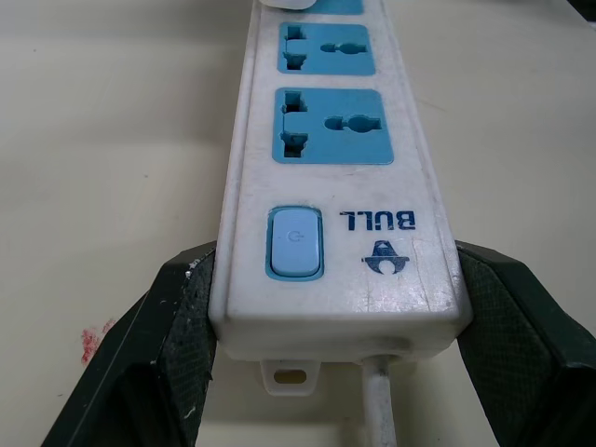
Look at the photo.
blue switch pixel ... (295, 244)
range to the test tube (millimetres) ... Test tube not visible
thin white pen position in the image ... No thin white pen in view
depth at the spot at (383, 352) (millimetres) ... 85
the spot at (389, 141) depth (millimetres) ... 102
